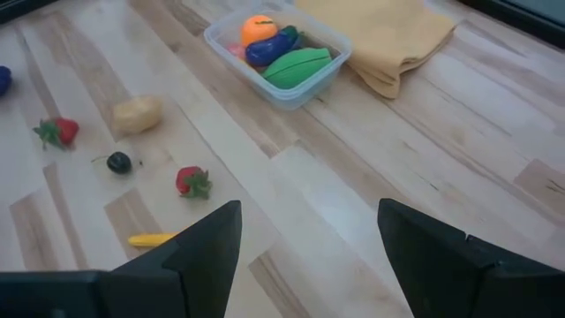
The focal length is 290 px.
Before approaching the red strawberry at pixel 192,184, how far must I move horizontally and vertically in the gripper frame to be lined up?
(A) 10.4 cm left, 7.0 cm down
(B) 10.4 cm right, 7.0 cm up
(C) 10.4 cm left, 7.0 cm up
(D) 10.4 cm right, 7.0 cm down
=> A
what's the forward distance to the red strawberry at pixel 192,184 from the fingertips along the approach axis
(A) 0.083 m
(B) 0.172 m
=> B
